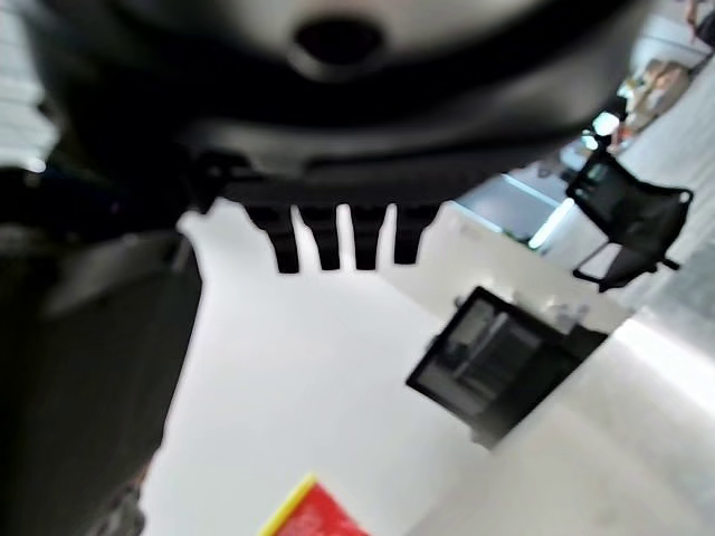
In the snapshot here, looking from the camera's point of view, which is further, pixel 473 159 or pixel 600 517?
pixel 600 517

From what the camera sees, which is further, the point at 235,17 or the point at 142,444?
the point at 142,444

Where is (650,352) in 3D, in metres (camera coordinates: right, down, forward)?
(0.340, 0.084, 0.388)

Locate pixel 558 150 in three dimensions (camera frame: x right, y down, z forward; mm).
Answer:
(37, -24, 62)

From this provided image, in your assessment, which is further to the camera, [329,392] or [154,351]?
[329,392]

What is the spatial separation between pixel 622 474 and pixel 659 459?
45mm

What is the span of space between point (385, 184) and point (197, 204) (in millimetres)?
39

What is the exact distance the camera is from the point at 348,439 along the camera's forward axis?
1.190 m

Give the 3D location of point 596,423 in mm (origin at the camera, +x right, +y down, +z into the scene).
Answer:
(288, 173, 404)

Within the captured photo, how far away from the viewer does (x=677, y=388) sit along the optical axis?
30.6 centimetres

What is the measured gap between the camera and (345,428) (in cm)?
122.6

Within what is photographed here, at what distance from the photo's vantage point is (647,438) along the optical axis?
30.5 cm

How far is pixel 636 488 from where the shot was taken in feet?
0.917

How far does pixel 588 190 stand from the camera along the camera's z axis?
1698 millimetres

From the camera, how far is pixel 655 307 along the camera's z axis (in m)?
0.446

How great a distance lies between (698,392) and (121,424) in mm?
398

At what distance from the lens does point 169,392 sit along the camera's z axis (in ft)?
0.238

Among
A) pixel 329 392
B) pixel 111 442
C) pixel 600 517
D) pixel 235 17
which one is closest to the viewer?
pixel 235 17

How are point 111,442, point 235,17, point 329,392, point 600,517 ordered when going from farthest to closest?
point 329,392 → point 600,517 → point 111,442 → point 235,17

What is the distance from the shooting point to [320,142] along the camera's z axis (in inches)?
2.10

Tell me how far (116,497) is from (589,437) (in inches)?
19.13

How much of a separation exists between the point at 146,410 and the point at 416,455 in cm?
135.5

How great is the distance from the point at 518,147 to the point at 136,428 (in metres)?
0.087
